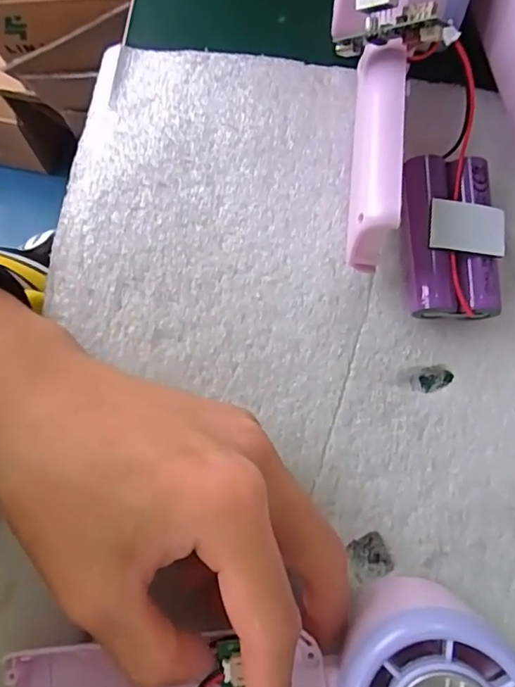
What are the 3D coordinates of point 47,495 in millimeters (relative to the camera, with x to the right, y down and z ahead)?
(-59, 43, 154)

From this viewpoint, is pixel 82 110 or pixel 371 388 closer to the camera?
pixel 371 388

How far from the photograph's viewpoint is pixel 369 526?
0.699ft

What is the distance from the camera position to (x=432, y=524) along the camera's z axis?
21.2cm

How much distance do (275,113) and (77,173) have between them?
0.094m

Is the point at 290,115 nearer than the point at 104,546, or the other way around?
the point at 104,546

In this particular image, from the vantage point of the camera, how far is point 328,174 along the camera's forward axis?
0.242 m

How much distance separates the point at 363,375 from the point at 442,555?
0.075 metres

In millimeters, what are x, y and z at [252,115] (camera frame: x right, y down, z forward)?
(-2, -104, 247)

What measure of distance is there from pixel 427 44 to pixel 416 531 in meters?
0.182

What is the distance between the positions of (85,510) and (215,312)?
10.2 cm

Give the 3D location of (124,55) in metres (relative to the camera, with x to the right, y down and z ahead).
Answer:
(-0.064, -0.139, 0.261)

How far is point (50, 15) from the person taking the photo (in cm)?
62.8

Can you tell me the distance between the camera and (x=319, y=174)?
0.795ft

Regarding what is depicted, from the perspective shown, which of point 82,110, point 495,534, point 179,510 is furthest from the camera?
point 82,110

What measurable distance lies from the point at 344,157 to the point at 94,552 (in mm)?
188

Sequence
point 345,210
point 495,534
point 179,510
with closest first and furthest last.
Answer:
point 179,510
point 495,534
point 345,210

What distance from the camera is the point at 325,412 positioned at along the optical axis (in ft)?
0.723

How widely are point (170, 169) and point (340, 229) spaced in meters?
0.081

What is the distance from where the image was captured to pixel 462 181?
0.745 ft

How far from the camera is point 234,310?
22.9 cm

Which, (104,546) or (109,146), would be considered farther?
(109,146)

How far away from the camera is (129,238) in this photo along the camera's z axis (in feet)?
0.774
